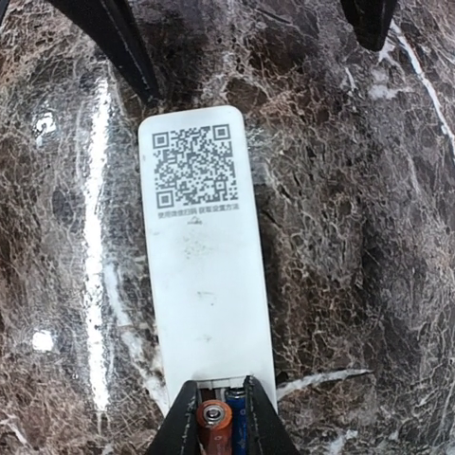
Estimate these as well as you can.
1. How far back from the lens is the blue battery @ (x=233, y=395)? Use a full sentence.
The blue battery @ (x=233, y=395) is at a depth of 9.4 cm.
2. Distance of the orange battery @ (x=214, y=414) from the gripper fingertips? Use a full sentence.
Measured at the fingertips, my distance to the orange battery @ (x=214, y=414) is 1.3 cm.
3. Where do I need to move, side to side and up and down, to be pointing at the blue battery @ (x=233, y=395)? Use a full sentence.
The alignment correction needed for the blue battery @ (x=233, y=395) in the tool frame is 0.4 cm right and 0.1 cm down.
